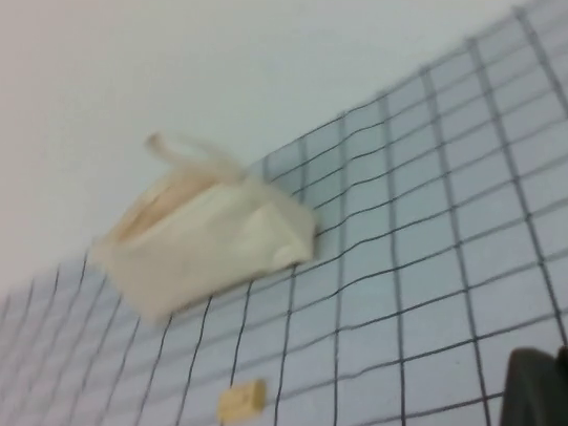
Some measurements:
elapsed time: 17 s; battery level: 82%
**Question:** What's the z-distance of the surface at <97, 48> from the camera in m? No need to be exact. Format: JSON
**Answer:** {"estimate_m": 0.65}

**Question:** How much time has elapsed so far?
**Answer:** The elapsed time is 17 s.

**Question:** What's the spatial distance between the spot located at <202, 241> and the spot located at <244, 401> in m? No need to be exact. Format: JSON
**Answer:** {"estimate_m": 0.13}

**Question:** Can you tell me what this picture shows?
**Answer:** A blurry, tilted view of a pale surface with a dark grid pattern, holding a cream pouch-like object and a small yellowish block, with part of a dark gripper at the edge.

**Question:** how much further back is the spot located at <202, 241> compared to the surface at <412, 367>
In m, please. No need to be exact. Format: JSON
**Answer:** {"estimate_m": 0.12}

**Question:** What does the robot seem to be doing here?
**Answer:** Possibly putting a small block in a pouch

**Question:** depth of the surface at <223, 195>
In m, please. No need to be exact. Format: JSON
**Answer:** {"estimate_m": 0.48}

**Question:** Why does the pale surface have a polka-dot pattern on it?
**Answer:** The surface doesn't have polka dots; it has a grid of dark lines.

